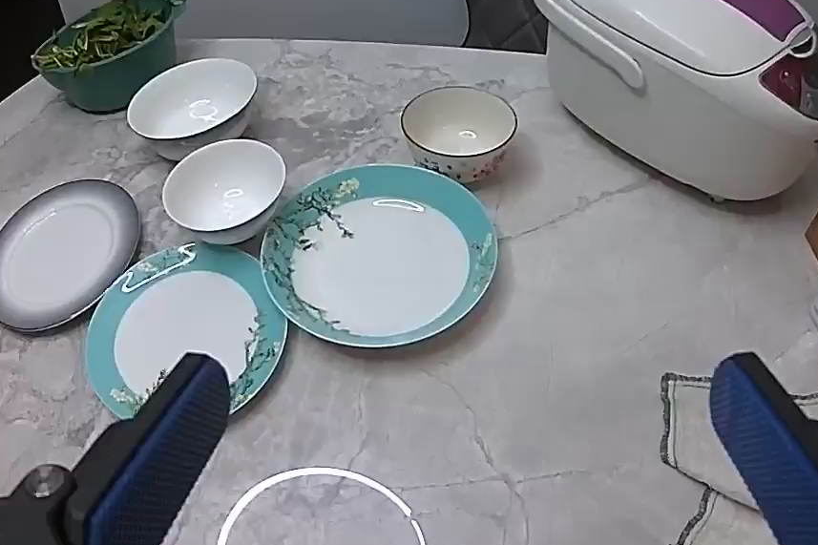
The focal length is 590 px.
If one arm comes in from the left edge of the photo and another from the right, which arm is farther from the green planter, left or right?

Right.

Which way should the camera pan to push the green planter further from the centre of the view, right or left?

Right.

